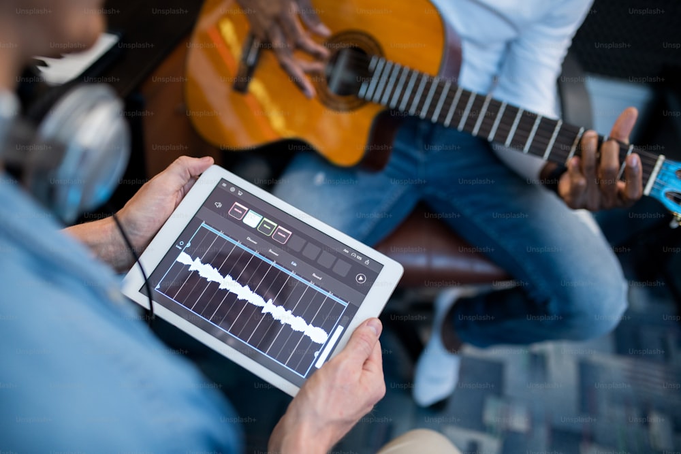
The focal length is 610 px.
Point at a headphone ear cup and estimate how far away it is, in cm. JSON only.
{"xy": [85, 148], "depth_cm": 43.0}
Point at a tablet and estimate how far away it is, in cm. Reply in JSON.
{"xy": [260, 280], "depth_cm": 56.5}
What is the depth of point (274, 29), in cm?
75.5
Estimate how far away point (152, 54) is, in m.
0.793
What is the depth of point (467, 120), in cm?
70.2
